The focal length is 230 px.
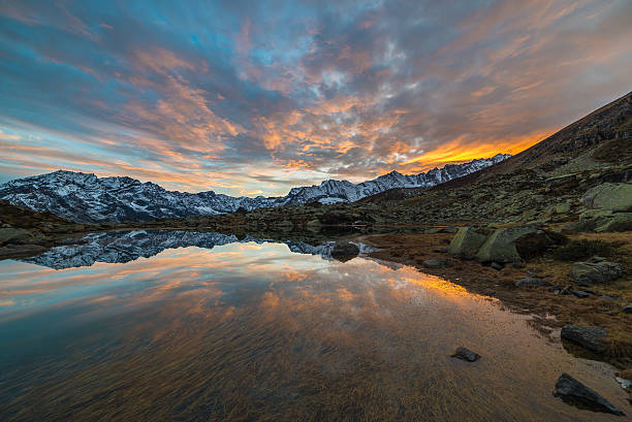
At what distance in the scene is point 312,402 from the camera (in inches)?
208

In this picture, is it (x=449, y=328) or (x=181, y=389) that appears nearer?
(x=181, y=389)

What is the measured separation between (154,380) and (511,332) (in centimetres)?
1155

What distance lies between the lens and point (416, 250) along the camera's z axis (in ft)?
86.3

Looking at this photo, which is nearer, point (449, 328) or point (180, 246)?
point (449, 328)

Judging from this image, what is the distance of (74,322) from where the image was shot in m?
9.38

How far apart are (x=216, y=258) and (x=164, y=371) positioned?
1911cm

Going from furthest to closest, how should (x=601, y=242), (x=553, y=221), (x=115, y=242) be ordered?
(x=115, y=242) > (x=553, y=221) > (x=601, y=242)

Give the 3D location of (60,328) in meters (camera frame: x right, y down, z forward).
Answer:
(-9.77, 4.50, 8.85)

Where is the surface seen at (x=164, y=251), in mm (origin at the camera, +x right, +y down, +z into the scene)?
(-20347, 5417, 31156)

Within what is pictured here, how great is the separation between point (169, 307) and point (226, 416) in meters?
7.72

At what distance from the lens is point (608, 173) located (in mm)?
57969

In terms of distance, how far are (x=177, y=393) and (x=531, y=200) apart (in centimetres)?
8415

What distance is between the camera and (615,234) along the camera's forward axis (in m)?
16.5

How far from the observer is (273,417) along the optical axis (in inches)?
192

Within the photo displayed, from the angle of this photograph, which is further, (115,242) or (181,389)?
(115,242)

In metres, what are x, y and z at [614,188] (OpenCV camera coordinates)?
(37.06, -2.82, 28.72)

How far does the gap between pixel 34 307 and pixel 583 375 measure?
2105cm

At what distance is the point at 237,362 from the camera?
6.79 meters

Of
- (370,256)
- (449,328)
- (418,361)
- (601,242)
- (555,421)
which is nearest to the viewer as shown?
(555,421)

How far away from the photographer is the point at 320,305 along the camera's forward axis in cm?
1100

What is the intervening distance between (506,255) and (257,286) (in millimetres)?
18245

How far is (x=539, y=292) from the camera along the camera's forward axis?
38.8 feet
